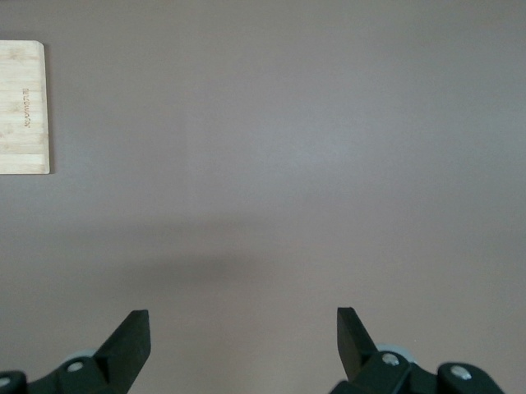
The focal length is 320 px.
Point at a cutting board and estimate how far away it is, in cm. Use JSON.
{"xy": [25, 148], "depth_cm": 57.7}
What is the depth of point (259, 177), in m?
0.601
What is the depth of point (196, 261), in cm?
61.1
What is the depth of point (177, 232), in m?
0.607
